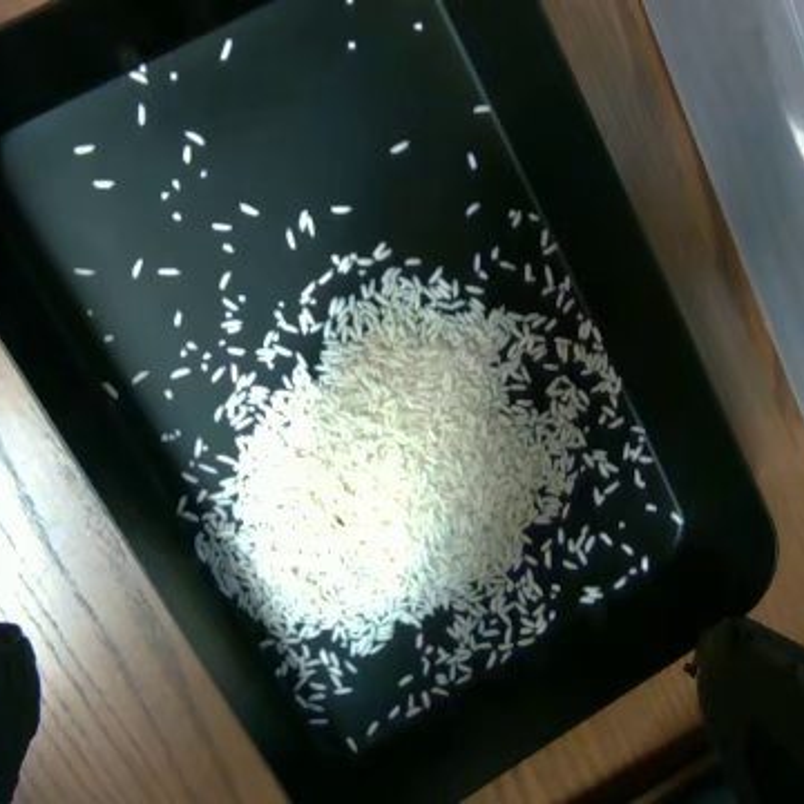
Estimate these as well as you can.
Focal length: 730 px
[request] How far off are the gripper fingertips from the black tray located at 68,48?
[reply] 19.7 cm.
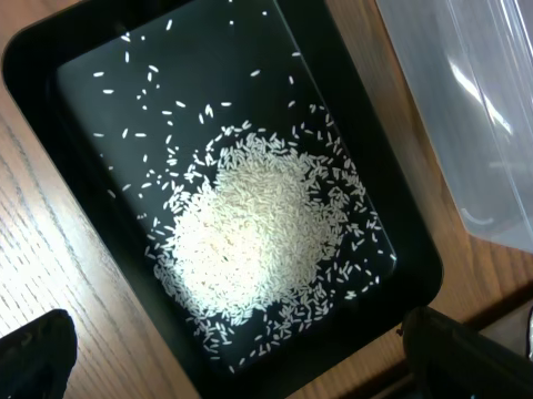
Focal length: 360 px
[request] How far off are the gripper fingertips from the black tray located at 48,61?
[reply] 20.5 cm.
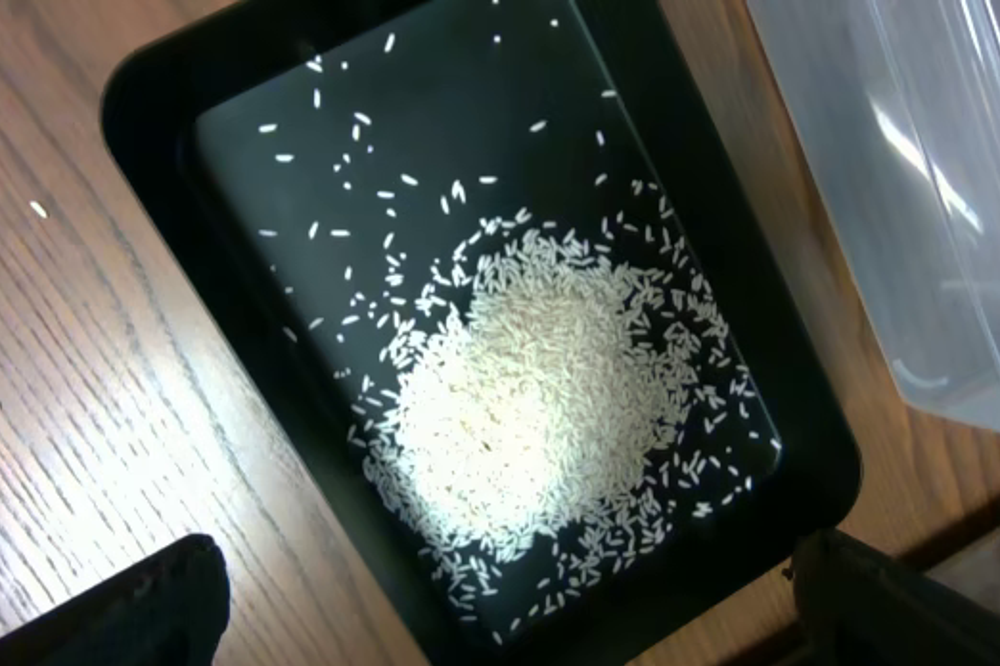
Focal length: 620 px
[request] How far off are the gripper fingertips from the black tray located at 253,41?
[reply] 19.7 cm.
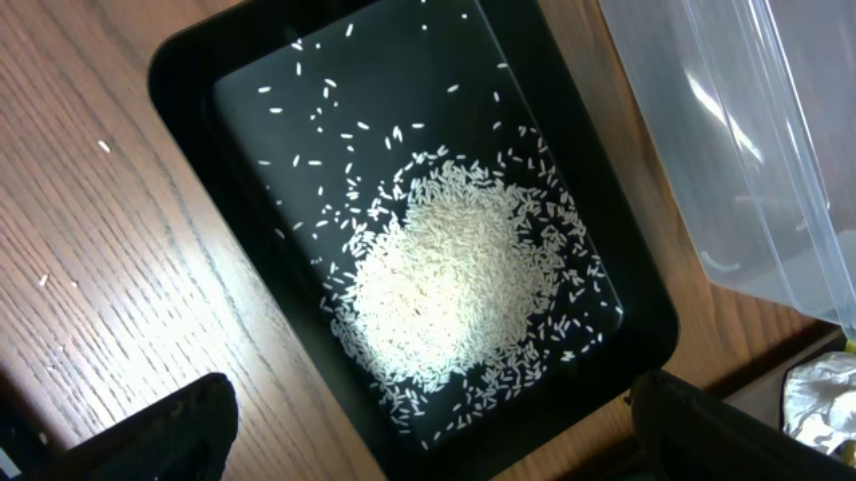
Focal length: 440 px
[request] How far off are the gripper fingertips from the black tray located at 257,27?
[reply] 19.7 cm.
